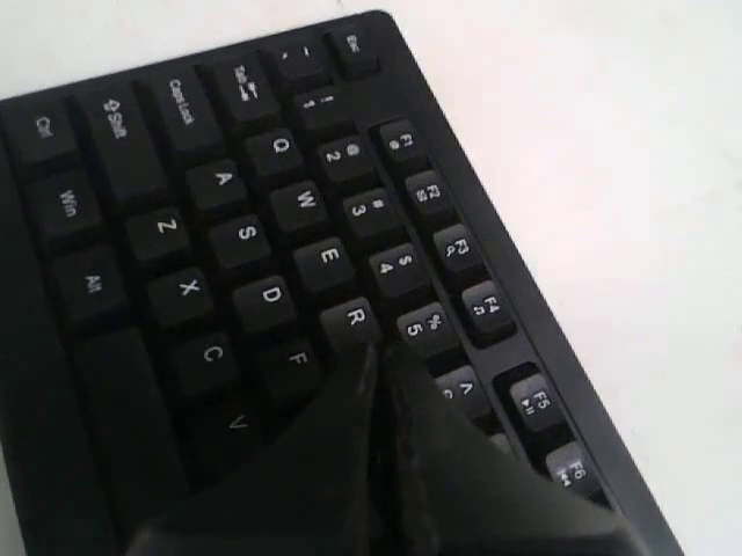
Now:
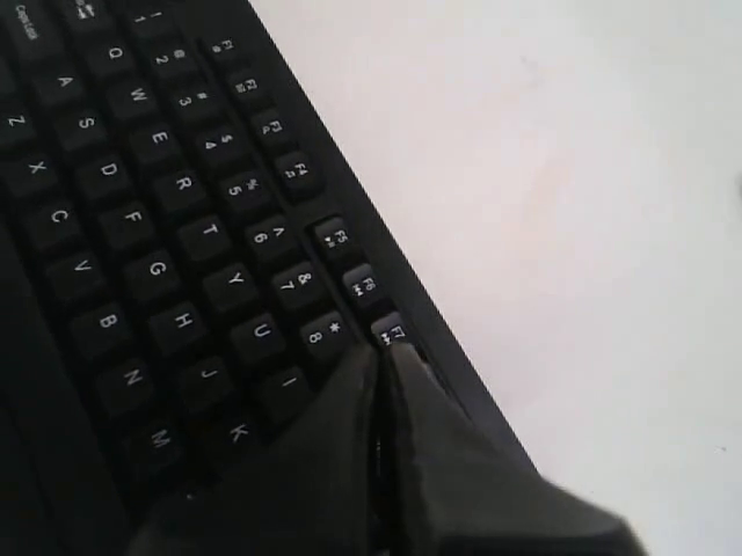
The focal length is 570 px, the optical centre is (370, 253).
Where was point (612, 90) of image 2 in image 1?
out of view
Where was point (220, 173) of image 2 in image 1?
[394, 306]
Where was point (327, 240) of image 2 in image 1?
[519, 406]
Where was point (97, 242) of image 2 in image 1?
[253, 392]
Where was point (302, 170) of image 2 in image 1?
[489, 309]
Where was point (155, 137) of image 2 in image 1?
[323, 256]
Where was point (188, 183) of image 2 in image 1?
[358, 319]
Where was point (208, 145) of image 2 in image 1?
[381, 270]
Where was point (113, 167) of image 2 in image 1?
[274, 294]
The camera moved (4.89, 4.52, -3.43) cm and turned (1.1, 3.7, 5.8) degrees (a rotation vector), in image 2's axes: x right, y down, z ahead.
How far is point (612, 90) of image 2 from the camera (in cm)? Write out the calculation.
In image 1: out of view, so can't triangulate
Depth ≈ 27.5 cm
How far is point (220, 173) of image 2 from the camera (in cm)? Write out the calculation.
In image 1: (394, 306)
Lens distortion: small
With the camera's turn undone = (394, 306) rotated by (-1.1, -3.7, -5.8) degrees = (363, 316)
Disparity in x = 363 − 220 = 143 px
Pixels from centre = 363 − 370 = -7 px
Depth = (focal length × move right − pixels from centre × move ahead) / disparity = (570 × 4.89 − (-7) × (-3.43)) / 143 = (2787.3 − 24.01) / 143 = 2763.29 / 143 = 19.3 cm
